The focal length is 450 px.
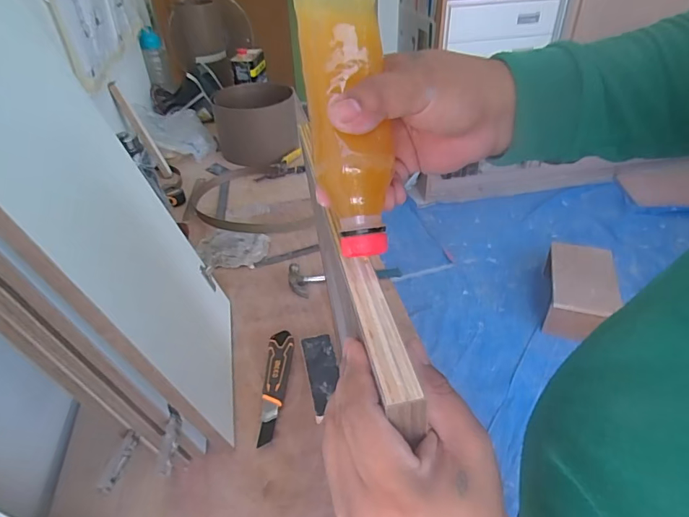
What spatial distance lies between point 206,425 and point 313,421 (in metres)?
0.17

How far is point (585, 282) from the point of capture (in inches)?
63.98

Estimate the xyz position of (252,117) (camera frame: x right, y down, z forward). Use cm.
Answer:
(-29.8, -45.8, 145.3)

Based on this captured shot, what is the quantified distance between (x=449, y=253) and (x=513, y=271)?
29.1 centimetres

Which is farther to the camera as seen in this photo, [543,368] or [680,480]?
[543,368]

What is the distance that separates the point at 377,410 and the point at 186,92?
1855mm

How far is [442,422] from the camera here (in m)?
0.24

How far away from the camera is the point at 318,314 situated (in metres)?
0.93

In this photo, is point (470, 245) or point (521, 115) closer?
point (521, 115)

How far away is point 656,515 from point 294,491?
0.53 metres

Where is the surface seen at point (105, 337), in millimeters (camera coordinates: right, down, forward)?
(-275, 91, 515)

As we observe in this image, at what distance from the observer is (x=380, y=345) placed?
0.25 m

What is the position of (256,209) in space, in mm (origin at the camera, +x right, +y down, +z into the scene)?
(-247, -136, 1253)

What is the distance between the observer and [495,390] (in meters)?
1.47

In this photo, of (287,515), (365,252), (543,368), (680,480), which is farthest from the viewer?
(543,368)

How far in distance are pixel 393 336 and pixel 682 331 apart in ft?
0.47

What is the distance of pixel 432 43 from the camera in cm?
201.6

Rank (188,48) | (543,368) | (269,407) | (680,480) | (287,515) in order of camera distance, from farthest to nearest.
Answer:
(188,48) → (543,368) → (269,407) → (287,515) → (680,480)

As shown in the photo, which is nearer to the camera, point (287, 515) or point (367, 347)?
point (367, 347)

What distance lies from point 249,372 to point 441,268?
4.424 ft

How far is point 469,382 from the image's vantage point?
150.0 centimetres

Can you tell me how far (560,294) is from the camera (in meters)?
1.59

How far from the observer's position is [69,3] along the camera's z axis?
41.60 inches
